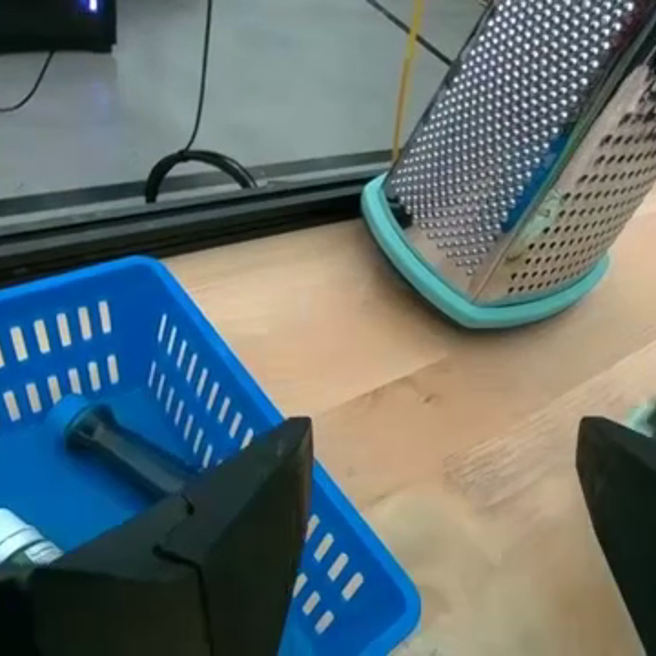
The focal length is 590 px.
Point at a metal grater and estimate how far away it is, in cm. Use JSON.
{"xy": [567, 148], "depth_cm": 24.3}
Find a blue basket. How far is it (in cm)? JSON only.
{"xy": [20, 401], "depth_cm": 20.6}
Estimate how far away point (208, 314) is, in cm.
28.0
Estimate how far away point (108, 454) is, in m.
0.206
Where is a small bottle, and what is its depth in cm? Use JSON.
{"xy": [2, 534], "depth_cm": 17.1}
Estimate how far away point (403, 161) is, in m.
0.308
